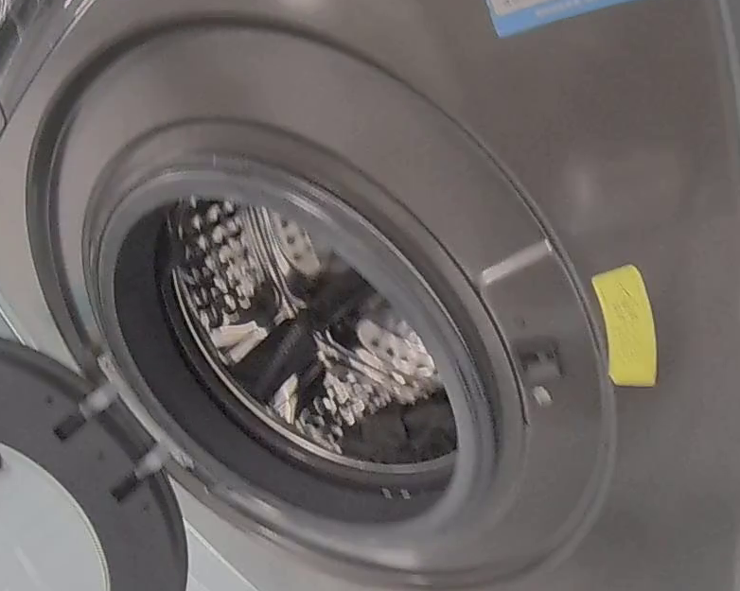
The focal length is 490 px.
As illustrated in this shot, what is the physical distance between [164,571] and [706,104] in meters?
0.553

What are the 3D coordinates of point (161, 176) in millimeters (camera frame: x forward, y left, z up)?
(276, 115, 68)

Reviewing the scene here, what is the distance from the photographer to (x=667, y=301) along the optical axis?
170mm

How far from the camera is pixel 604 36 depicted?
0.471 feet

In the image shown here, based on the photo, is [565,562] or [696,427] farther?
[565,562]

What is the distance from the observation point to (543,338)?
8.43 inches

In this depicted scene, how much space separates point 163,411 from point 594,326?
373 millimetres

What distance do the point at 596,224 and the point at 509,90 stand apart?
0.058 meters

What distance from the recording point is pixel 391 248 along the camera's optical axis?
0.760ft

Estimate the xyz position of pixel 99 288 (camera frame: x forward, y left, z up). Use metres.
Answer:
(0.367, 0.203, 0.013)

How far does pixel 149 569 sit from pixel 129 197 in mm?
357

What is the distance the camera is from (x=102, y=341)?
0.424 m

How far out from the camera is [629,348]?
187 mm

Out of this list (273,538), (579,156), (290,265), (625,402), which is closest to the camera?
(579,156)

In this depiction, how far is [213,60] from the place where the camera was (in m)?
0.228

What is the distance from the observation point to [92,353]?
439 mm

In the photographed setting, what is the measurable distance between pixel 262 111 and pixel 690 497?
0.287 meters

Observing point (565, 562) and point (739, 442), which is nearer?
point (739, 442)

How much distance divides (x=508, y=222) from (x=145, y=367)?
1.106ft

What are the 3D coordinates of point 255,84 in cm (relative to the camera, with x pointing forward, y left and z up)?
(22.5, 5.3, 9.5)

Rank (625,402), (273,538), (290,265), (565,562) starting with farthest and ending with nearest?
(290,265), (273,538), (565,562), (625,402)

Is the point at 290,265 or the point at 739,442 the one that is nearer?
the point at 739,442

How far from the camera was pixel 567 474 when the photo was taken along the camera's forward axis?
0.244 meters
